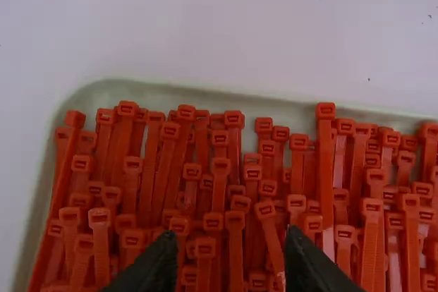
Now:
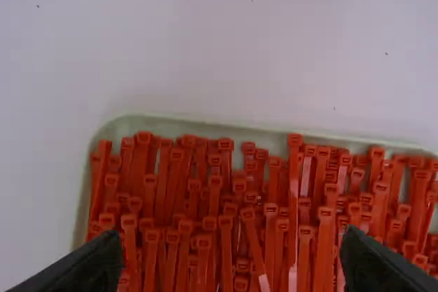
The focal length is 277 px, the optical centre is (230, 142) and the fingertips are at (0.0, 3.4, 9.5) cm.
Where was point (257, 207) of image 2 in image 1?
[277, 201]
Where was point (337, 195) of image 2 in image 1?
[383, 185]
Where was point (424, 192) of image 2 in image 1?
out of view
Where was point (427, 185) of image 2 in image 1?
out of view
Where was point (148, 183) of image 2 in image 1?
[130, 169]
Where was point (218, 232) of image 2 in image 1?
[225, 235]
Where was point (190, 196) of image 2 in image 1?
[187, 186]
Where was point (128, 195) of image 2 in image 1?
[103, 184]
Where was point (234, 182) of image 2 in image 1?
[245, 168]
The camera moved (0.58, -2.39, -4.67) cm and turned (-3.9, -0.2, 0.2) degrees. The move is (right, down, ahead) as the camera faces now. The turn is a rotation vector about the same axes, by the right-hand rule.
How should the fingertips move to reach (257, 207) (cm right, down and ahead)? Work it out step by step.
Match in image 1: (277, 201)
Lens distortion: small
Without the rotation = (277, 201) rotated by (3.9, 0.2, -0.2) degrees = (278, 181)
Parallax in y = 181 - 207 = -26 px
Pixels from centre = 181 - 142 = 39 px
Depth = (focal length · move down - pixels from centre · move ahead) / parallax = (277 · (-2.39) - 39 · (-4.67)) / (-26) = (-662.03 - (-182.13)) / (-26) = -479.9 / (-26) = 18.5 cm
Right of the camera = (x - centre x) · depth / focal length = (257 - 230) · 18.5 / 277 = 1.8 cm
Down from the camera = (y - centre y) · depth / focal length = (207 - 142) · 18.5 / 277 = 4.3 cm
Offset = (right, down, depth) - fingertips = (1.8, 4.3, 18.5) - (0.0, 3.4, 9.5) = (1.8, 0.9, 9.0) cm
Would closing now pinch that exact spot? no
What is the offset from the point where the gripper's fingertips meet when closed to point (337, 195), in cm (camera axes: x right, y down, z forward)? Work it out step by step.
Match in image 1: (383, 185)
Lens distortion: small
Without the rotation = (383, 185) rotated by (3.9, 0.2, -0.2) degrees = (383, 165)
Parallax in x = 383 - 337 = 46 px
Pixels from centre = 383 - 230 = 153 px
Depth = (focal length · move right - pixels from centre · move ahead) / parallax = (277 · 0.58 - 153 · (-4.67)) / 46 = (160.66 - (-714.51)) / 46 = 875.17 / 46 = 19.0 cm
Right of the camera = (x - centre x) · depth / focal length = (337 - 230) · 19.0 / 277 = 7.3 cm
Down from the camera = (y - centre y) · depth / focal length = (195 - 142) · 19.0 / 277 = 3.6 cm
Offset = (right, down, depth) - fingertips = (7.3, 3.6, 19.0) - (0.0, 3.4, 9.5) = (7.3, 0.2, 9.5) cm
Would closing now pinch that exact spot? no
